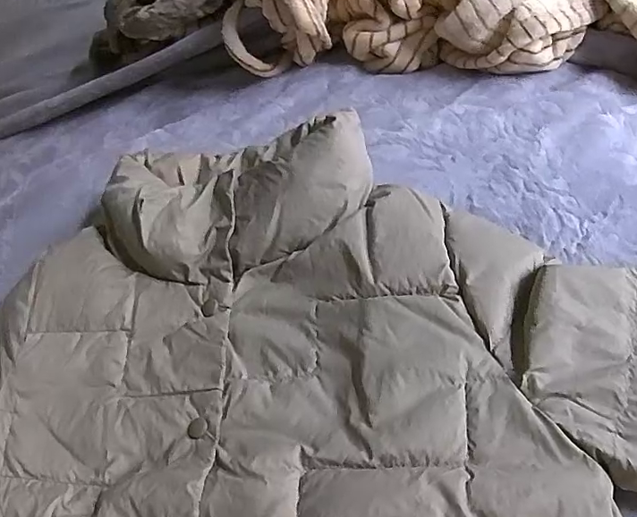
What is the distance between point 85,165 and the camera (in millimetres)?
610

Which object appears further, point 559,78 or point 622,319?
point 559,78

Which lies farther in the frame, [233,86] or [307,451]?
[233,86]

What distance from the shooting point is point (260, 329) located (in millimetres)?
400

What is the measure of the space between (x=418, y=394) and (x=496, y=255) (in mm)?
126

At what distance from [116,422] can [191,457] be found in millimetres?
75

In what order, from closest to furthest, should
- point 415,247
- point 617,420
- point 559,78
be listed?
point 617,420, point 415,247, point 559,78

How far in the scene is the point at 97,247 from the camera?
458 mm

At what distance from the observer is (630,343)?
321mm

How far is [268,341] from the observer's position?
392 mm

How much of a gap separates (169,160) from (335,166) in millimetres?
172

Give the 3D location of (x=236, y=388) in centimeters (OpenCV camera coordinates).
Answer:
(-5.7, 8.7, 36.8)

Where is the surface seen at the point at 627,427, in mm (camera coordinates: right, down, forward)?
(189, 96, 286)

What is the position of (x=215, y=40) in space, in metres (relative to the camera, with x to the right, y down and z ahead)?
(-0.130, -0.272, 0.632)

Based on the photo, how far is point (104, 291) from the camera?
43.6 centimetres

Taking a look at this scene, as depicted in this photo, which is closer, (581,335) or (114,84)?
(581,335)

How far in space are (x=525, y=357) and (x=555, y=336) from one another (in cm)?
2.5

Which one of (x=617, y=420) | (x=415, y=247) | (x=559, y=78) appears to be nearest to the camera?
(x=617, y=420)

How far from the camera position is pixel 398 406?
325 millimetres

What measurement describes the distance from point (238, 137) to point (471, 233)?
29.1cm

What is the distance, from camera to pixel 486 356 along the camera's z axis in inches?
13.32

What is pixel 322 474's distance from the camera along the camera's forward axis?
1.004 feet

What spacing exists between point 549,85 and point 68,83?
65.2cm
